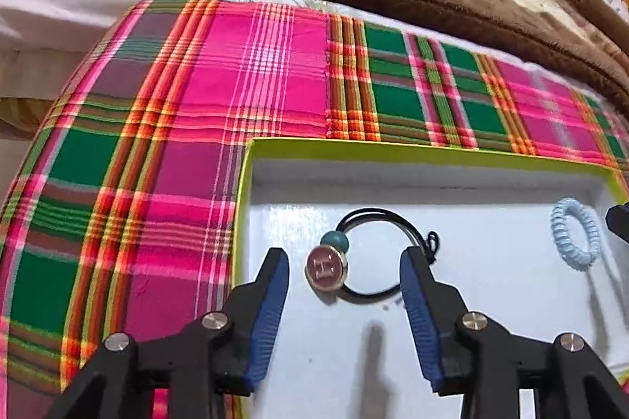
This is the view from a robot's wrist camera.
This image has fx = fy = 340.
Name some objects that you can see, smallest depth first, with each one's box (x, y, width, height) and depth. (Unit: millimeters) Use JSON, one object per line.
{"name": "black hair tie", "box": [305, 208, 135, 95], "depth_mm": 143}
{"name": "light blue hair tie", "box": [551, 198, 50, 72], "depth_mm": 189}

